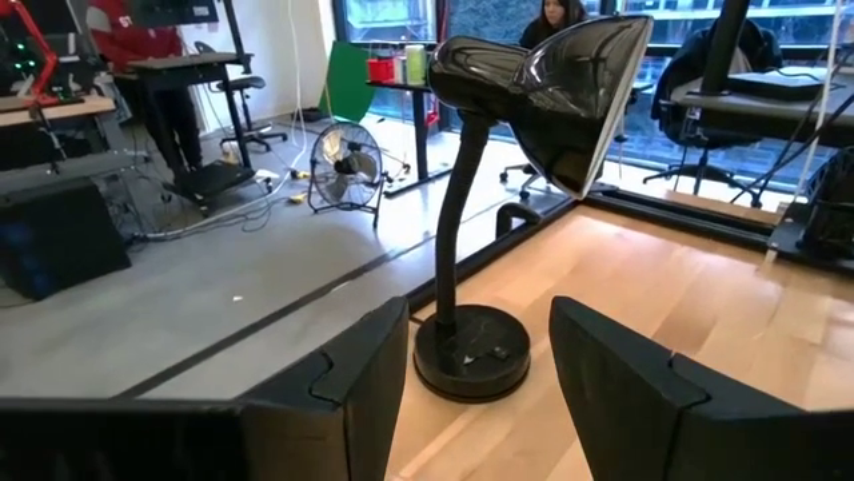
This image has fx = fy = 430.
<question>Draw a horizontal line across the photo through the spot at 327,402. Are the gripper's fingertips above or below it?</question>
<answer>The gripper's fingertips appear above the spot at 327,402 in the photo.</answer>
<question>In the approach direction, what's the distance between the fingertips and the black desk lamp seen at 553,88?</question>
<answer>About 0.226 m along the axis.</answer>
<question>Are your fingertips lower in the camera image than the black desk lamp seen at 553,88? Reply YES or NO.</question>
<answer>YES.</answer>
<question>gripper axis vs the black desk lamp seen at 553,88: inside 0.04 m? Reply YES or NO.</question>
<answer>NO</answer>
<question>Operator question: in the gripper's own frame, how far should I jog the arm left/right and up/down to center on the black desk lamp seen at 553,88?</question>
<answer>It's 0.075 m right and 0.055 m up in the gripper's frame.</answer>
